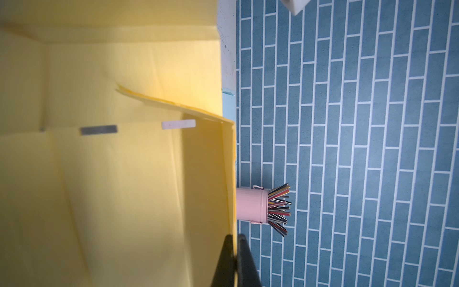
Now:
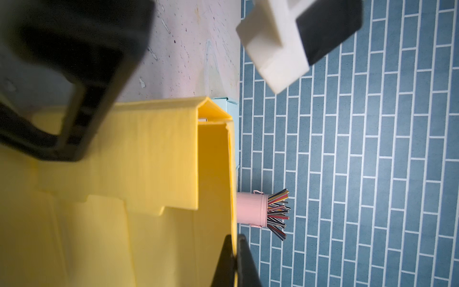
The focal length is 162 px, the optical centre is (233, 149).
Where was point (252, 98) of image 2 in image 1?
[249, 87]
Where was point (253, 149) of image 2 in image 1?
[251, 141]
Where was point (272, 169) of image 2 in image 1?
[272, 163]
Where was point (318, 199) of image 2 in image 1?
[320, 193]
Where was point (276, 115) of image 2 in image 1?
[276, 106]
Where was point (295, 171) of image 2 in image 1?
[296, 164]
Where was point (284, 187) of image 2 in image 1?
[285, 181]
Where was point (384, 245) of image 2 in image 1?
[388, 238]
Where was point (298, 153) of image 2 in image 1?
[299, 145]
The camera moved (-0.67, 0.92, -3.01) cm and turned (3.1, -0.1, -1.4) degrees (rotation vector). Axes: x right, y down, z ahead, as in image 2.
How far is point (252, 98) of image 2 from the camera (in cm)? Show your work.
In image 1: (249, 87)
Lens distortion: small
Without the rotation = (249, 87) rotated by (-3.1, 0.1, 1.4) degrees = (250, 97)
Disparity in x = 250 − 252 = -2 px, too small to triangulate
Estimated depth ≈ 62.5 cm
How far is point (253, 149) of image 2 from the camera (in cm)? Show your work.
In image 1: (251, 141)
Lens distortion: small
Without the rotation = (251, 141) rotated by (-3.1, 0.1, 1.4) degrees = (251, 150)
Disparity in x = 251 − 253 = -2 px, too small to triangulate
Estimated depth ≈ 63.1 cm
